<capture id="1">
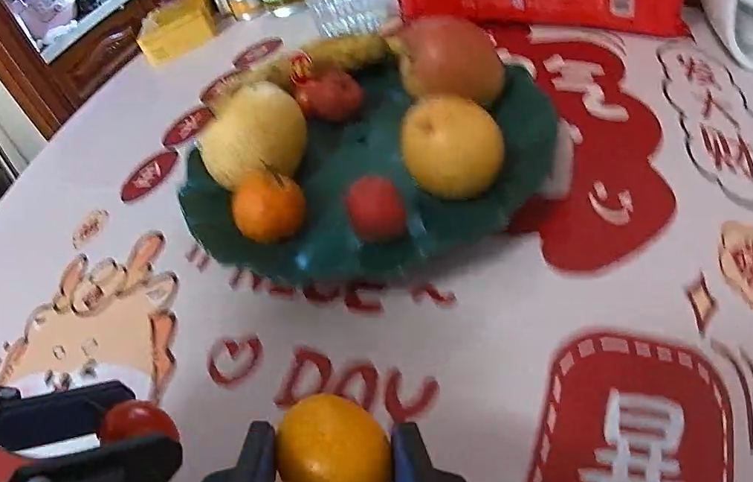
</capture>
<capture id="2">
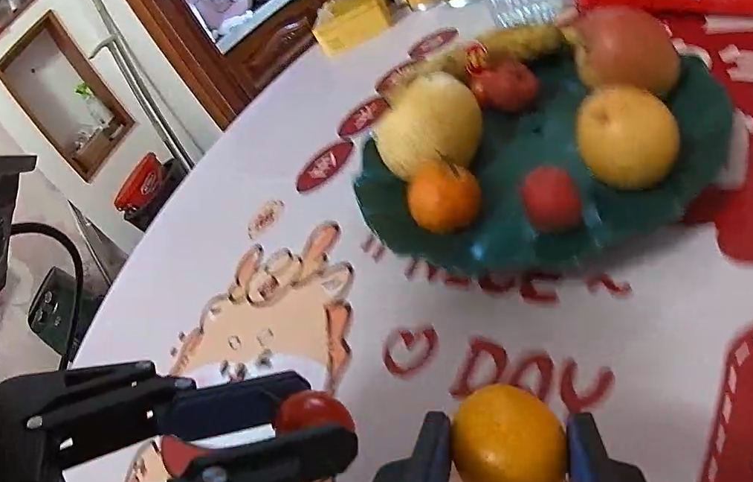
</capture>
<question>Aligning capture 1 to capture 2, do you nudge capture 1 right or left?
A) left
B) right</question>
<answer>B) right</answer>
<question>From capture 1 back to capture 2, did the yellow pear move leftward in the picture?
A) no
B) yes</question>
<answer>A) no</answer>
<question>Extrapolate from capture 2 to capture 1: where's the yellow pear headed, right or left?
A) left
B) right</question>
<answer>A) left</answer>
